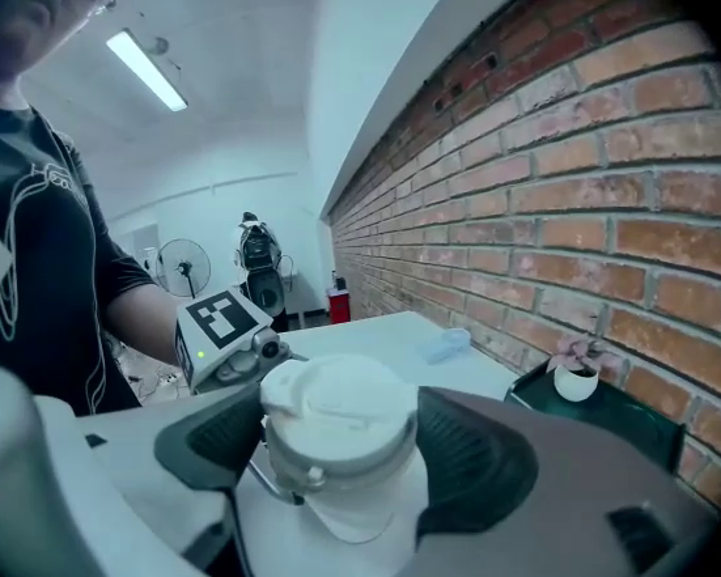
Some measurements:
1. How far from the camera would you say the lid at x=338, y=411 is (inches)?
3 in.
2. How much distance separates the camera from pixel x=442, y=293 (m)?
Somewhere near 0.56 m.
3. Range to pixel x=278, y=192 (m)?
The depth is 2.30 m.
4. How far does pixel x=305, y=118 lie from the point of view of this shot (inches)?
It's 80 in away.
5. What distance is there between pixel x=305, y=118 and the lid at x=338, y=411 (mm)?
Just about 3065 mm.
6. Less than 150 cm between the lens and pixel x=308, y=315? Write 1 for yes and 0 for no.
0
